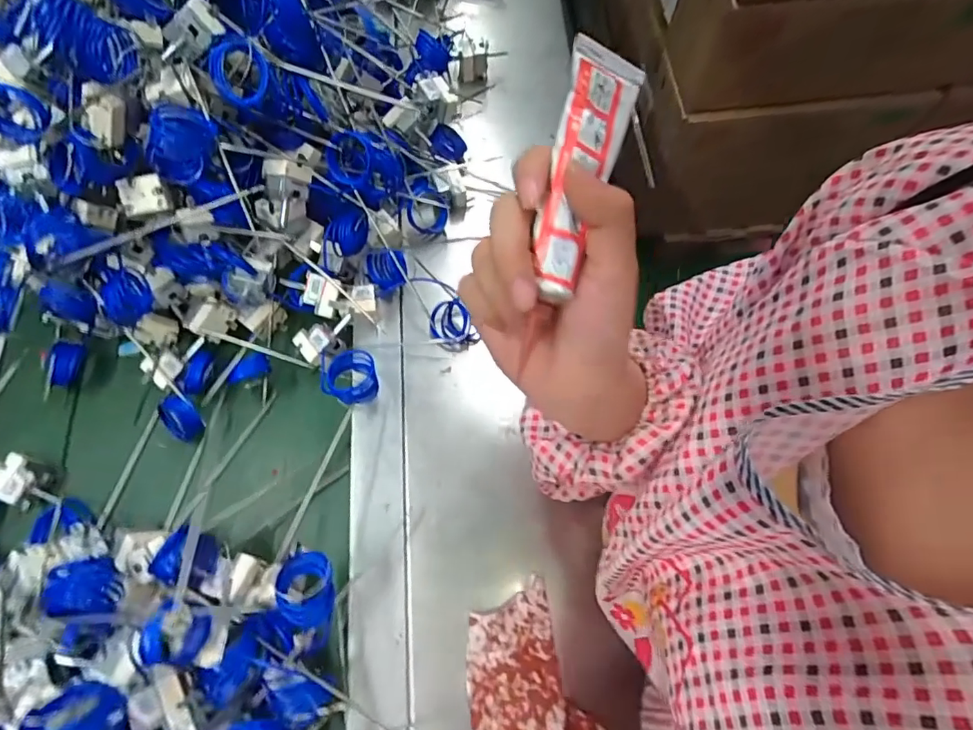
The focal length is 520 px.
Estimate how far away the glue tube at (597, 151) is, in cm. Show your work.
Edge pixels: (608, 48), (552, 303)
Physical span ≈ 11.3 cm
Apparent span = √((608 − 552)² + (303 − 48)²) = 261 px
Depth = focal length × physical span / apparent span = 520 × 11.3 / 261 = 22.5 cm
